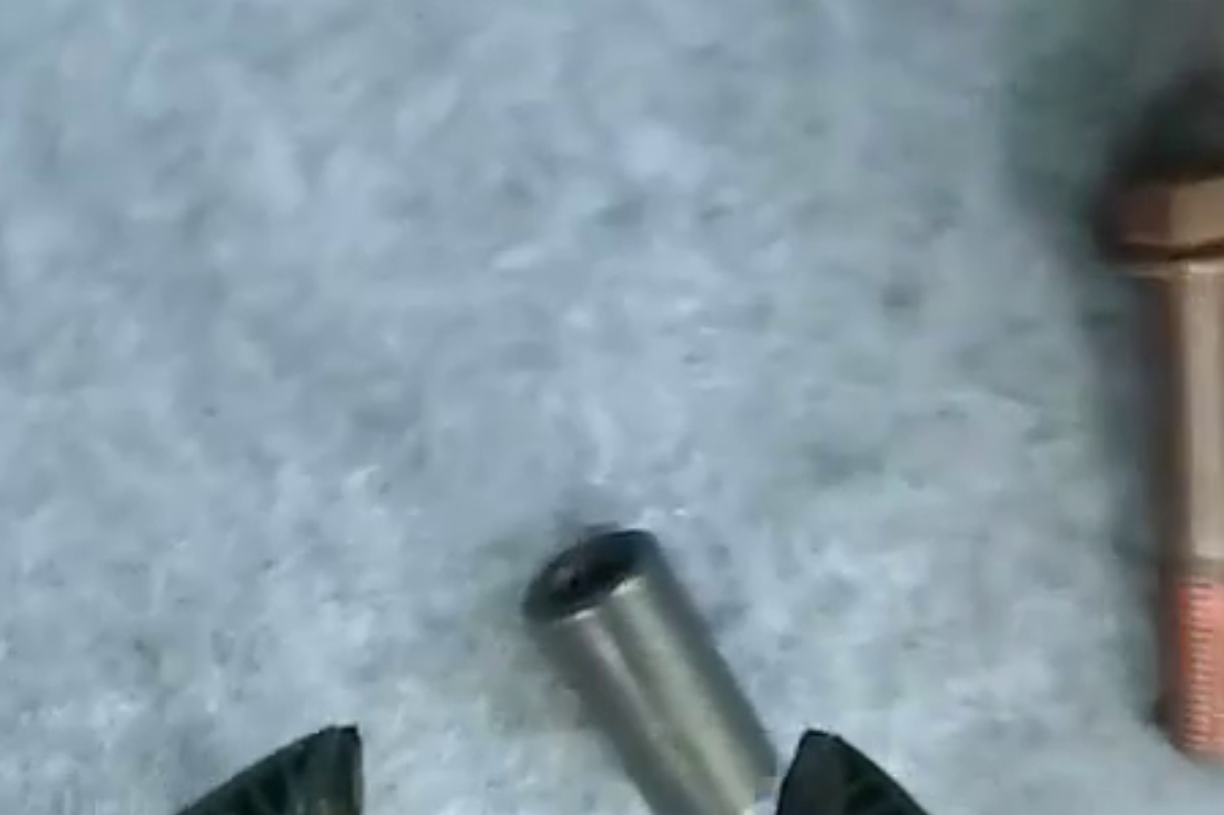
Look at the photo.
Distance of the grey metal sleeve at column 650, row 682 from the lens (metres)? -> 0.147 m
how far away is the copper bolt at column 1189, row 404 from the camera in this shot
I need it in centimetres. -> 15.4 cm
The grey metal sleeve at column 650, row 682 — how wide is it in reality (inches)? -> 0.7 in
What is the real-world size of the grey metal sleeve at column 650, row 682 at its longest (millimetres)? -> 40 mm
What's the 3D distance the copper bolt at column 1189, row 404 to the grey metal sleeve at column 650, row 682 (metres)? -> 0.075 m
